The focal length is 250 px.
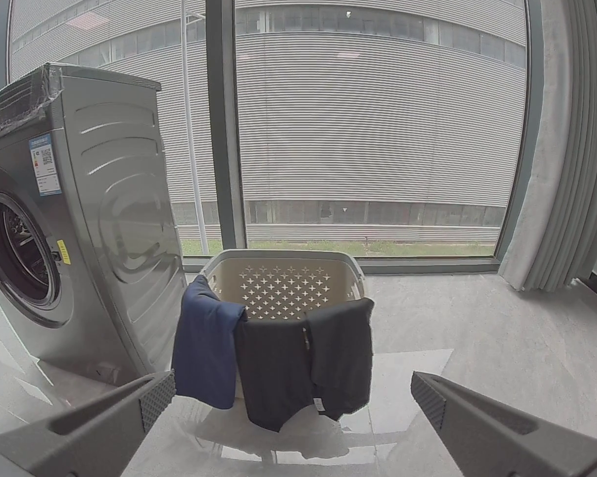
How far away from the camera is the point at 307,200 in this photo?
1.184 m

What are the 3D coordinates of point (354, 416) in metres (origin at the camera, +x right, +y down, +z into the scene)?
(0.153, 0.471, 0.579)

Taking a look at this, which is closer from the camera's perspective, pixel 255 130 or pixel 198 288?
pixel 198 288

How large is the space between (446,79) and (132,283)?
4.630 ft

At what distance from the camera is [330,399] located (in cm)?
48.3

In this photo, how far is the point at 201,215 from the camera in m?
1.181

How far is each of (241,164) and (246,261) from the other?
0.580m

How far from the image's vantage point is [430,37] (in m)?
0.865

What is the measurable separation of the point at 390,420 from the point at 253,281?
54.6 centimetres

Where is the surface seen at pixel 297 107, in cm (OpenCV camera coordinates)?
(-0.3, -55.4, 101.0)

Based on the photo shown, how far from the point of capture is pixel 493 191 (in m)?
1.156

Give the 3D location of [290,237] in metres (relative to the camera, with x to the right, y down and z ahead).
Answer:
(-0.038, -0.005, 1.260)

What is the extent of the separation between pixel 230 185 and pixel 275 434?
0.877 meters

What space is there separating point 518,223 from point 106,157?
5.218ft

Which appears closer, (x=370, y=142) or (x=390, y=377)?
(x=390, y=377)

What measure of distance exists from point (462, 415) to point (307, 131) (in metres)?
1.117

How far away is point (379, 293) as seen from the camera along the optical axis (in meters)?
1.104

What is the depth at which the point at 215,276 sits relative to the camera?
64.9 cm

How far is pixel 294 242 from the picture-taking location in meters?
1.272

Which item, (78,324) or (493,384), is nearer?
(78,324)

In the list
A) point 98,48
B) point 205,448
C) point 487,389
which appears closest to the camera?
point 205,448

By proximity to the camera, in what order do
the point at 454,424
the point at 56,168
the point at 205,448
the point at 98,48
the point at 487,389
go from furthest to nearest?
the point at 98,48
the point at 487,389
the point at 205,448
the point at 56,168
the point at 454,424

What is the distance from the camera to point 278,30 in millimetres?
869
